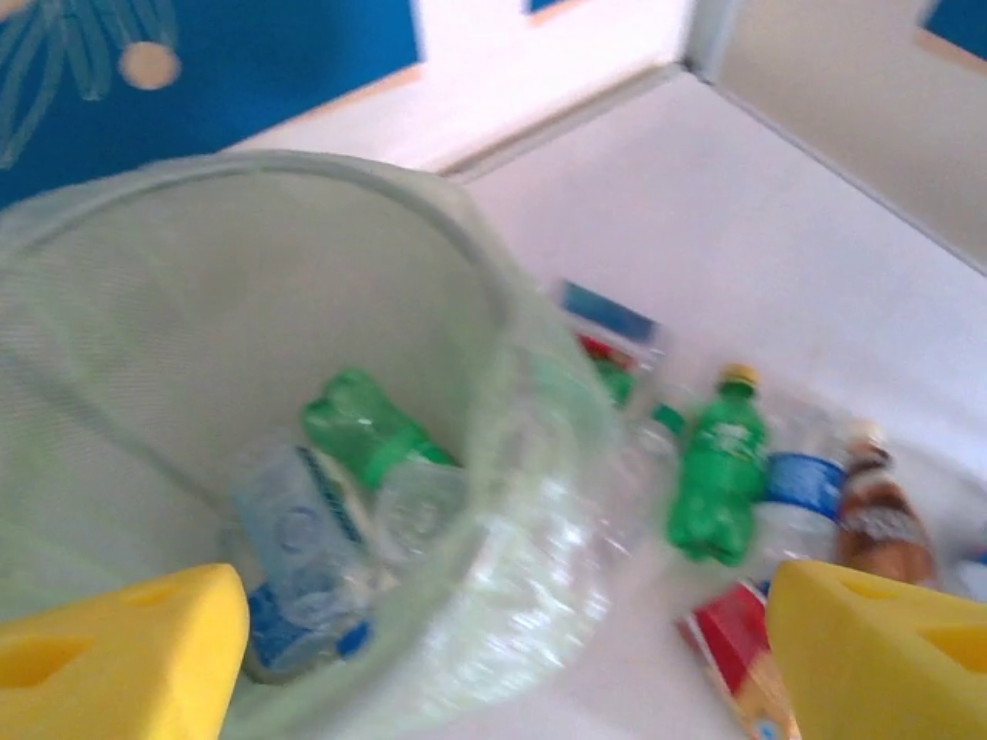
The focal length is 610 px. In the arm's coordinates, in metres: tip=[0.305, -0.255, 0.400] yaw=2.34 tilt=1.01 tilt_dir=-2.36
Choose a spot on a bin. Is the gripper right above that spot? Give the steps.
Bin: at (182, 299)
Where the gripper would land: (511, 675)
Error right in the image ~ -0.182 m
Error up in the image ~ 0.193 m
Image right, in the arm's axes = (cos(yaw), sin(yaw)) = (cos(2.34), sin(2.34)) = (-0.696, 0.718)
Image up, in the arm's axes = (-sin(yaw), cos(yaw)) = (-0.718, -0.696)
Move = error right * image right + error up * image up = -0.182 * (-0.696, 0.718) + 0.193 * (-0.718, -0.696) = (-0.012, -0.265) m
Target = tip + move = (0.305, -0.255) + (-0.012, -0.265) = (0.293, -0.520) m
Distance to move = sqrt((-0.012)**2 + (-0.265)**2) = 0.265 m
Lined up (within 0.02 m)? 0.265 >= 0.02, so no
